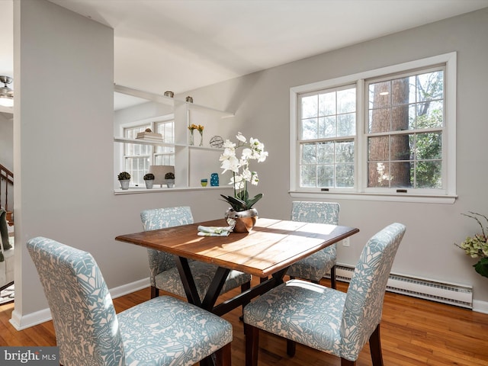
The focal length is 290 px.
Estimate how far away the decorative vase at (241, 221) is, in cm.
194.5
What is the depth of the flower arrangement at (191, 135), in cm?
397.1
